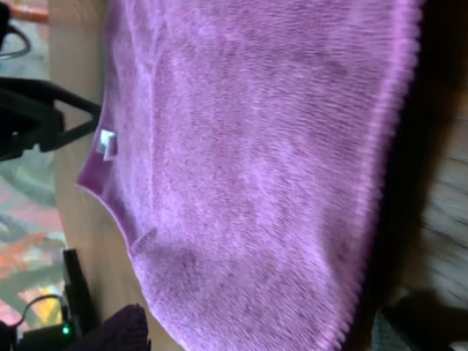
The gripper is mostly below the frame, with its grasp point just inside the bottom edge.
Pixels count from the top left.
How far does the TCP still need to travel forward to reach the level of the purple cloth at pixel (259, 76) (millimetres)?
Something like 64 mm.
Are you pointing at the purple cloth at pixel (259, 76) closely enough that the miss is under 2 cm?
no
